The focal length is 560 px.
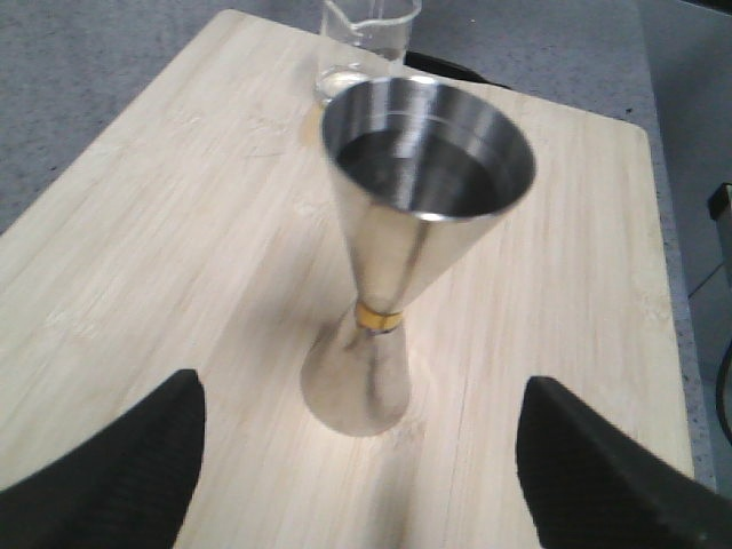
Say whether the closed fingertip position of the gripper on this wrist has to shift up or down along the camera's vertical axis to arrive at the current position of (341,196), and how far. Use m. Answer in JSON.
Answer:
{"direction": "up", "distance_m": 0.045}

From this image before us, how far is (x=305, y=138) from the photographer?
0.984 feet

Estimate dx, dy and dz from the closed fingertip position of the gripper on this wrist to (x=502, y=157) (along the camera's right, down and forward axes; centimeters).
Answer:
(3.4, -5.6, 2.2)

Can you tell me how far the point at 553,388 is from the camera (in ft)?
0.35

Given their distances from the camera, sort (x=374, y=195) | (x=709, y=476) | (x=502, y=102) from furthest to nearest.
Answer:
1. (x=502, y=102)
2. (x=709, y=476)
3. (x=374, y=195)

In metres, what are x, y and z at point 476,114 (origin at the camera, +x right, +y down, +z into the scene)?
(0.027, -0.034, 0.141)

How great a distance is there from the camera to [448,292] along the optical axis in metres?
0.25

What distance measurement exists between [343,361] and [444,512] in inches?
2.37

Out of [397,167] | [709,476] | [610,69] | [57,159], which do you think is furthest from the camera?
[610,69]

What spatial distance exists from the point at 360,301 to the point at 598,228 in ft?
0.58

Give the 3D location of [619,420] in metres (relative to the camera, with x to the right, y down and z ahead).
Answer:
(0.099, 0.066, 0.222)

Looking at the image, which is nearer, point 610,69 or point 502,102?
point 502,102

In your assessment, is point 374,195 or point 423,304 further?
point 423,304

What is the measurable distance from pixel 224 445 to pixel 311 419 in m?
0.03

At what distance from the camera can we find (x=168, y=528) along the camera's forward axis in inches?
3.74

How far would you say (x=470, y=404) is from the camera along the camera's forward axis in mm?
216

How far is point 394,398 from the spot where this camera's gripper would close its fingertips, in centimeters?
9.2

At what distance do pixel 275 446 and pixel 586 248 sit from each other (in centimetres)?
17.7

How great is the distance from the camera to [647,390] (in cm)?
23.3

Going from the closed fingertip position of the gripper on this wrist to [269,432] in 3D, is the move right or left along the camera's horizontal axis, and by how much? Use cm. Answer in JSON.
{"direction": "left", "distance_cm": 3.3}

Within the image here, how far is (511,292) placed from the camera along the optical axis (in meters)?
0.25

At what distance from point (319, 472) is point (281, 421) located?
22mm

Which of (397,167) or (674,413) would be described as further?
(674,413)

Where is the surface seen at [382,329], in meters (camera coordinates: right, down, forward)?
(0.005, 0.024, 0.169)

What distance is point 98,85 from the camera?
1.072ft

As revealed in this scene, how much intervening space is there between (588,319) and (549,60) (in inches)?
10.16

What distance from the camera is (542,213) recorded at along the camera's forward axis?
0.952 feet
